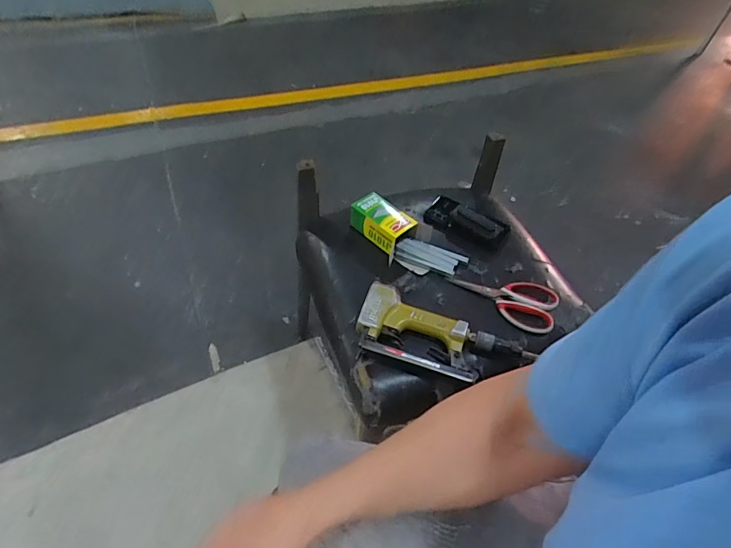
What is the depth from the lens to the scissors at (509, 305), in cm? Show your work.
Edge pixels: (448, 280), (559, 303)
True span across the line of sight ≈ 19.7 cm
Span in the image = √((559 - 448)² + (303 - 280)²) = 113 px
Focal length ≈ 430 px
Depth = focal length × true span / span in the image = 430 × 19.7 / 113 = 75.0 cm
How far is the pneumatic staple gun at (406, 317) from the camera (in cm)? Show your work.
Edge pixels: (357, 330), (477, 373)
True span across the line of sight ≈ 20.2 cm
Span in the image = √((477 - 357)² + (373 - 330)²) = 127 px
Depth = focal length × true span / span in the image = 430 × 20.2 / 127 = 68.4 cm
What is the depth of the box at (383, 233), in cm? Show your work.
Edge pixels: (351, 204), (400, 238)
True span across the line of sight ≈ 11.3 cm
Span in the image = √((400 - 351)² + (238 - 204)²) = 60 px
Depth = focal length × true span / span in the image = 430 × 11.3 / 60 = 81.0 cm
